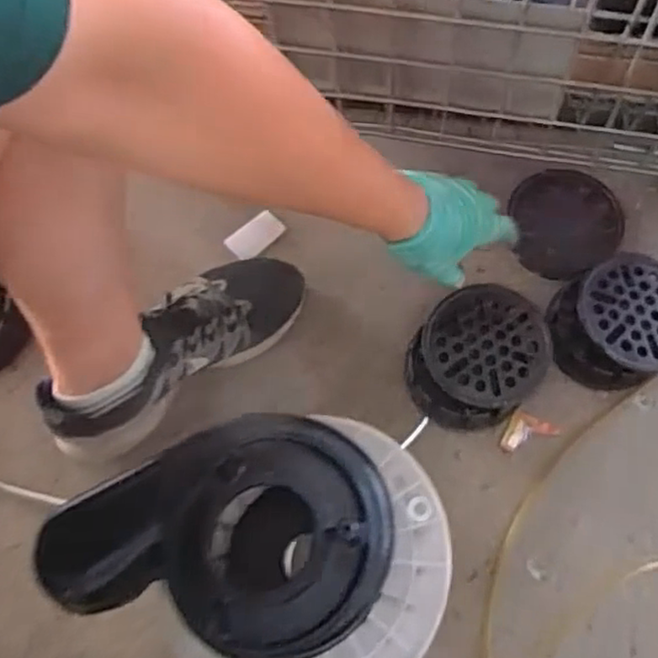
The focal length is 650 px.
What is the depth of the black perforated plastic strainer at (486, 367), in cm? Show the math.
Endpoints: (478, 283), (478, 431)
Actual size: about 16.1 cm
Size in the image = 431 - 283 = 148 px
Distance = focal length * actual size / size in the image = 650 * 16.1 / 148 = 70.7 cm
